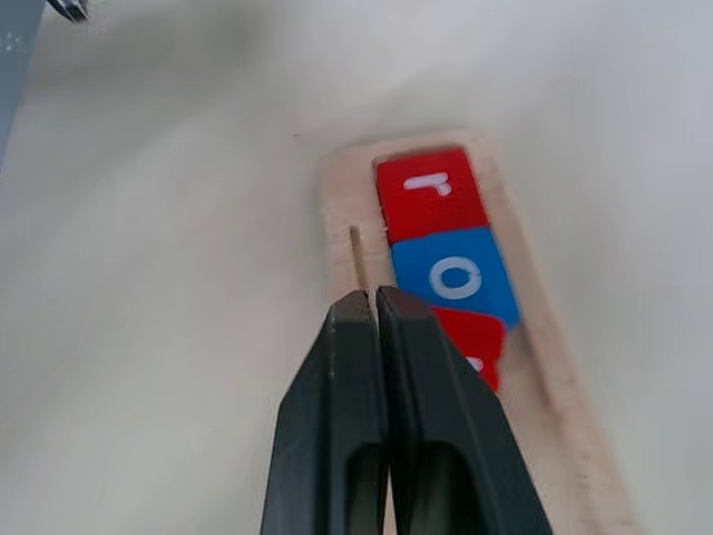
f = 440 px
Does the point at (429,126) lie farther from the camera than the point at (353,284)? Yes
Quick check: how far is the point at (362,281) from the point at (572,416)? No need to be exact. 7 centimeters
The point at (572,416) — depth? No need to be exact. 11 centimeters
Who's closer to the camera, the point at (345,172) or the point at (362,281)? The point at (362,281)
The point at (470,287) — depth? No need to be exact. 12 centimeters
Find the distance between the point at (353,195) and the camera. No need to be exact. 14 centimeters
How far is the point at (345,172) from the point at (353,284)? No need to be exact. 4 centimeters
